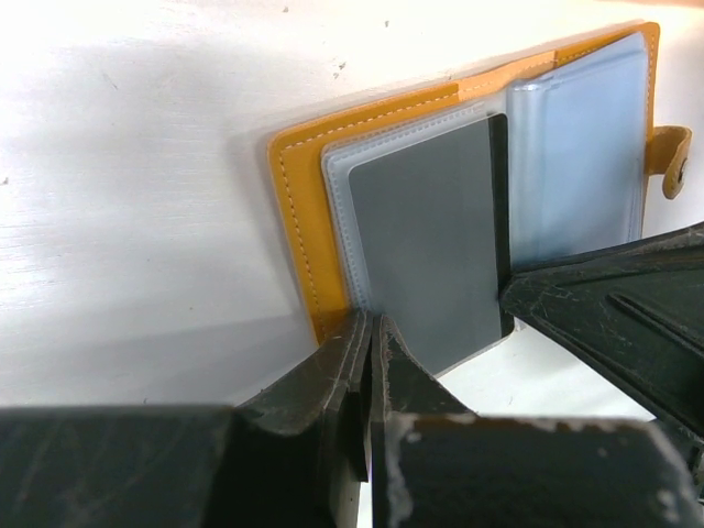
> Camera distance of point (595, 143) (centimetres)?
Point (595, 143) appears at a camera distance of 16.5cm.
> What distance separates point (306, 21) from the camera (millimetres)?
From where the picture was taken, point (306, 21) is about 117mm away.
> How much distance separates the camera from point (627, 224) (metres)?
Point (627, 224) has a depth from the camera of 0.194m.
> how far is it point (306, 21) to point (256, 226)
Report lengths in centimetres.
The Euclidean distance from point (306, 21) to point (256, 226) measures 5.2cm.
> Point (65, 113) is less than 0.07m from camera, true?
no
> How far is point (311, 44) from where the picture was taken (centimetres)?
Point (311, 44) has a depth from the camera of 12.0cm.
